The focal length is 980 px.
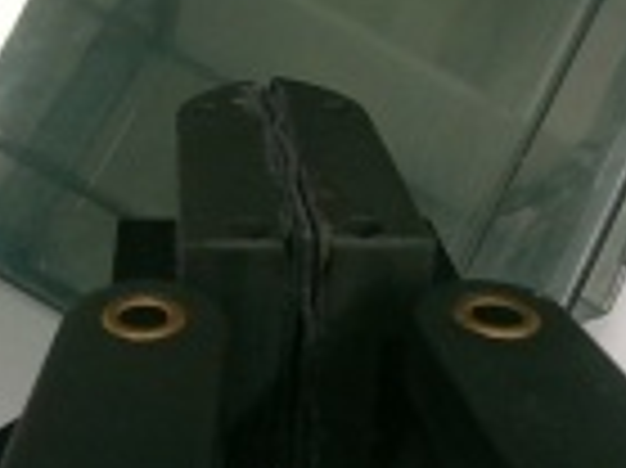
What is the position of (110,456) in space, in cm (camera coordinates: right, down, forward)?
(-1.3, 1.4, 6.2)

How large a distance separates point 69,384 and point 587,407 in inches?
1.43

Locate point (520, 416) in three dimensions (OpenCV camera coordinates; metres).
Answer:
(0.014, 0.012, 0.069)

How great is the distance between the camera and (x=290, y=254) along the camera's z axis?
0.087 meters

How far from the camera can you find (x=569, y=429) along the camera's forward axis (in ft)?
0.224

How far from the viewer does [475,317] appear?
83mm

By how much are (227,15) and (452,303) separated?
0.225 ft

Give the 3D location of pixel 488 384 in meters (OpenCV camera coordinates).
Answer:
(0.012, 0.011, 0.072)

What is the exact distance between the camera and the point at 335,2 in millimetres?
171

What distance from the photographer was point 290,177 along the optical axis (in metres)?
0.097

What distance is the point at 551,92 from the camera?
0.171 metres

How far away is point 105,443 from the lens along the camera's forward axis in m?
0.063

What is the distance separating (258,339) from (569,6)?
0.116 m

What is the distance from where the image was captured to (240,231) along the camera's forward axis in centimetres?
8.8

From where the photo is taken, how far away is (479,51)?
0.174 meters

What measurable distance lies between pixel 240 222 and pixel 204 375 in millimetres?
21
